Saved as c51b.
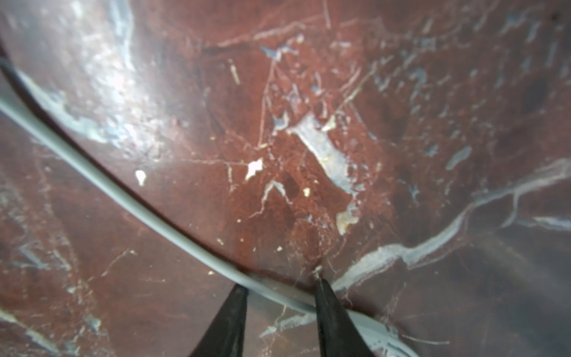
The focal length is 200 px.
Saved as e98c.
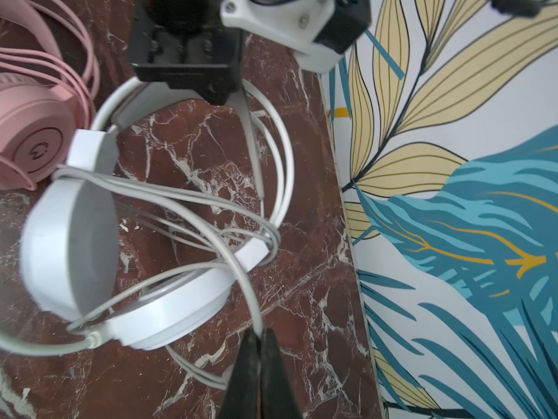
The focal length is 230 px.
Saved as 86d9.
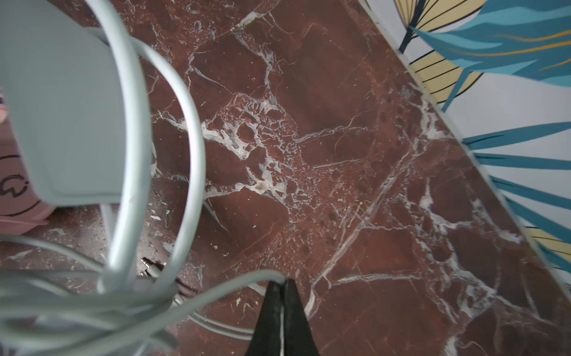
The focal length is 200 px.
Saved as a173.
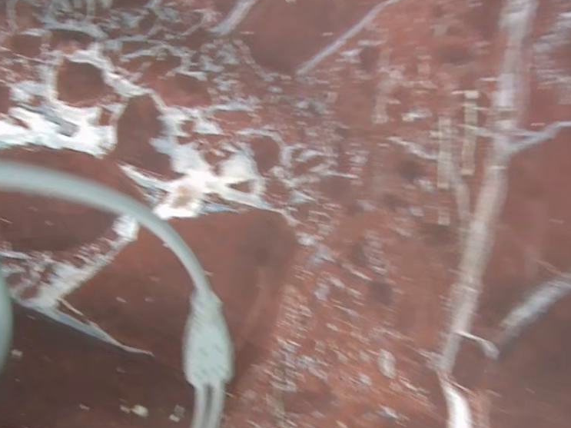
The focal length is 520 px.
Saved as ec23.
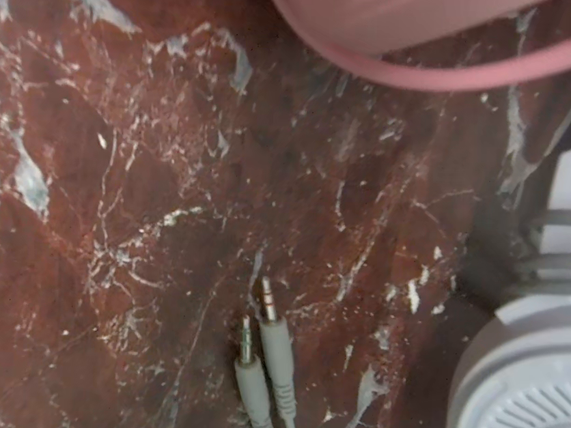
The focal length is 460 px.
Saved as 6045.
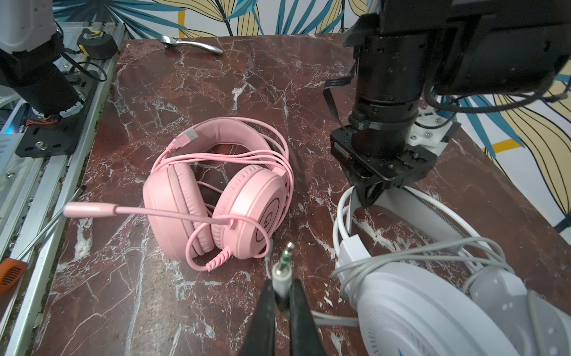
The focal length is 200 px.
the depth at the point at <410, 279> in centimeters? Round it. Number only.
14
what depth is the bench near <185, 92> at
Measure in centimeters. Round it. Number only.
42
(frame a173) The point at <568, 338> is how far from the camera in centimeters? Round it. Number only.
21
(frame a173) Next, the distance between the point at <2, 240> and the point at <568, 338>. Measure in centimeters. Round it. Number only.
25
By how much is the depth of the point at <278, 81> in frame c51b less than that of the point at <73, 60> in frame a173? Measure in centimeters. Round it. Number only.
19
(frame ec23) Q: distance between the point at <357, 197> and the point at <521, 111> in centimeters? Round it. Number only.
7
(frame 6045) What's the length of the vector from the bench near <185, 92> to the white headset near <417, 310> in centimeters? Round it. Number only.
47
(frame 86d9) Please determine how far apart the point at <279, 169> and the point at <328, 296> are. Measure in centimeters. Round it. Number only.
16
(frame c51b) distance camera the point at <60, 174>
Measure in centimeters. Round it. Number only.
7
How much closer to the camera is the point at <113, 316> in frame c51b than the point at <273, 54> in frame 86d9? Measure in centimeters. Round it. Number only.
18
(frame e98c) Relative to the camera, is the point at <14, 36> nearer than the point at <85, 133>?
no
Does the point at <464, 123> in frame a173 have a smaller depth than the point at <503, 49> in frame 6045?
no
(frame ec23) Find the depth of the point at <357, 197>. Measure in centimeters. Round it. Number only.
16
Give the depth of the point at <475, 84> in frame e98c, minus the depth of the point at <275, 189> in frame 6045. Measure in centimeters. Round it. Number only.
13
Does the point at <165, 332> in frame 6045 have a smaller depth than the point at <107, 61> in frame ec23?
no
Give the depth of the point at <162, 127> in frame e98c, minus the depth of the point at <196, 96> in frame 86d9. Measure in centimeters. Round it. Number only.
6
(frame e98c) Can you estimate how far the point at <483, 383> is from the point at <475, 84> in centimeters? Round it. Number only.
41
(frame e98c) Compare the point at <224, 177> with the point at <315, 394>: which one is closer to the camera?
point at <224, 177>
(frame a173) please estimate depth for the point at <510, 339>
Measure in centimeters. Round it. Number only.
21
